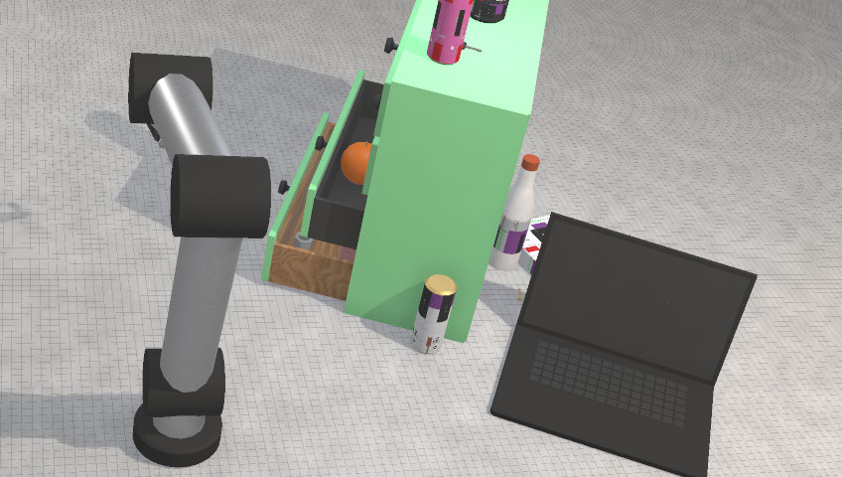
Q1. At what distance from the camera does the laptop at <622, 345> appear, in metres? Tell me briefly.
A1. The camera is 2.16m from the laptop at <622, 345>.

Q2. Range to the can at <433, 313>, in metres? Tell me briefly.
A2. Looks like 2.04m.

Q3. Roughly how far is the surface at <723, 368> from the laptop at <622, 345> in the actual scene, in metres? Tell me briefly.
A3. It comes to 0.21m.

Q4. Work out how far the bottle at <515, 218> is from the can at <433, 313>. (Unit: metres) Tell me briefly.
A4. Estimated: 0.31m.

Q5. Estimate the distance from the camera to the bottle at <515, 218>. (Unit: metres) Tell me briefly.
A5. Roughly 2.26m from the viewpoint.

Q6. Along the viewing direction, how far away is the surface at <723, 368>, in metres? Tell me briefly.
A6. Around 2.22m.

